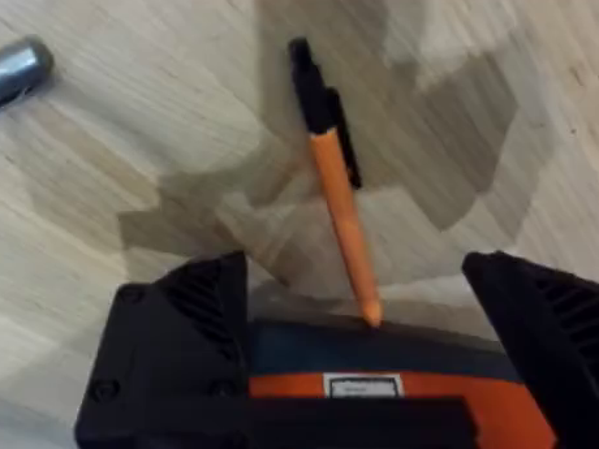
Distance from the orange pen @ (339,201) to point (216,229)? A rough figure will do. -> 5 centimeters
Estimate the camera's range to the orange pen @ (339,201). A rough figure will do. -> 19 centimeters
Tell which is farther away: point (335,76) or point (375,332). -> point (375,332)
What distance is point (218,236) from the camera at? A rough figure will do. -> 20 centimeters
